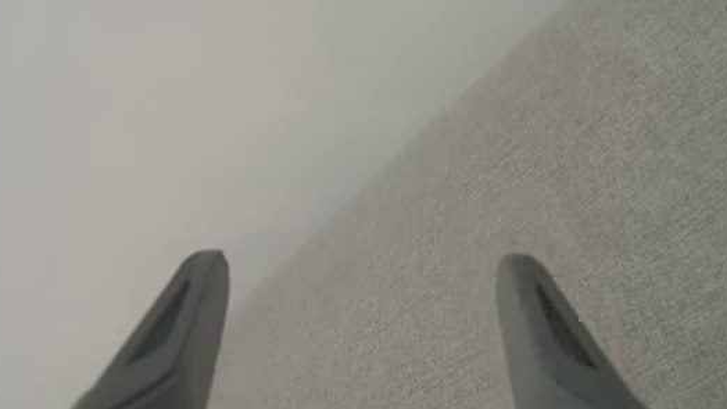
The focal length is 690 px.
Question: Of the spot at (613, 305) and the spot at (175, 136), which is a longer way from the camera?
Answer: spot at (175, 136)

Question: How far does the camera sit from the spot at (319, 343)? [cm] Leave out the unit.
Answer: 37.7

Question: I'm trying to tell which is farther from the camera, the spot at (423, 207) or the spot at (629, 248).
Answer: spot at (423, 207)

